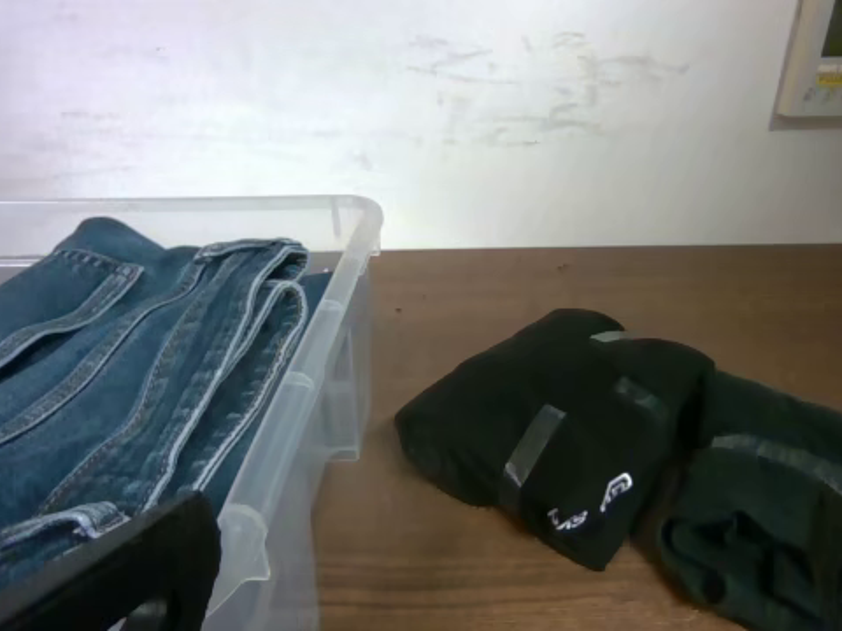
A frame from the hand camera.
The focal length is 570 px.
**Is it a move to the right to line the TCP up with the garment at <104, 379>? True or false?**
false

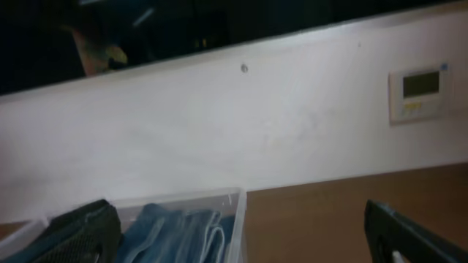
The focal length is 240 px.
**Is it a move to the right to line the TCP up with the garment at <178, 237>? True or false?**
false

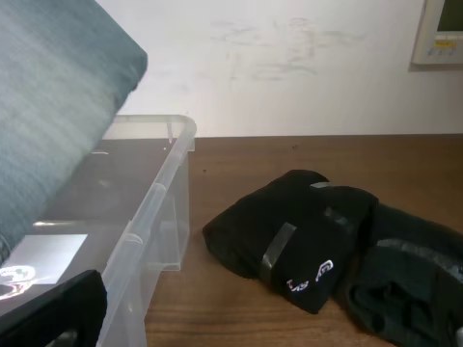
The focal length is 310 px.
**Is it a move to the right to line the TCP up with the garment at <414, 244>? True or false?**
true

